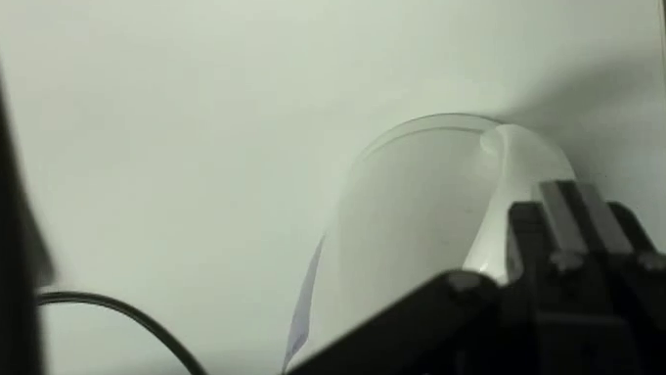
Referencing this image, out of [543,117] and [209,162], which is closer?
[543,117]

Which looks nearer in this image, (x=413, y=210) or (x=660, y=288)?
(x=660, y=288)

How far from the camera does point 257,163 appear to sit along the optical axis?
525 millimetres

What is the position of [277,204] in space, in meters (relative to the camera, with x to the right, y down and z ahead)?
(-0.039, 0.012, 0.535)

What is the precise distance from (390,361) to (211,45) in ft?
1.378

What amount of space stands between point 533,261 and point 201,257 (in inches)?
17.97

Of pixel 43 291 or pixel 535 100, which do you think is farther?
pixel 43 291

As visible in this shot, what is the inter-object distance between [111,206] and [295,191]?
0.149 m

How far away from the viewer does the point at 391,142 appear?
1.520ft

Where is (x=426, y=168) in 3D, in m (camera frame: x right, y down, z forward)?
(0.054, -0.011, 0.405)

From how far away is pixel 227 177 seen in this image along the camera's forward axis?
1.761ft

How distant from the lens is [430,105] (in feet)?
1.546

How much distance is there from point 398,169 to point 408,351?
31.6 centimetres

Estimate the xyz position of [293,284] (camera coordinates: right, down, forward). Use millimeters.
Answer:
(-28, 74, 562)

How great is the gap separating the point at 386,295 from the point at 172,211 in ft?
0.881

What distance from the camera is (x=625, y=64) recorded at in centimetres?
42.6

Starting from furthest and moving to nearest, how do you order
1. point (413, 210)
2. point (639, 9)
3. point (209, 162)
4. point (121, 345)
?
point (121, 345) > point (209, 162) > point (639, 9) > point (413, 210)

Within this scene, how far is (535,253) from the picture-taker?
5.66 inches

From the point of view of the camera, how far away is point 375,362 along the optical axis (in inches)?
4.10

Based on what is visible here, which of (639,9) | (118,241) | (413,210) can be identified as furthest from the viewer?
(118,241)

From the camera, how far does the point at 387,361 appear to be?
0.341 ft

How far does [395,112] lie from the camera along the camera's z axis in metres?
0.480

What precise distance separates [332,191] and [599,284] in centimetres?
40.2
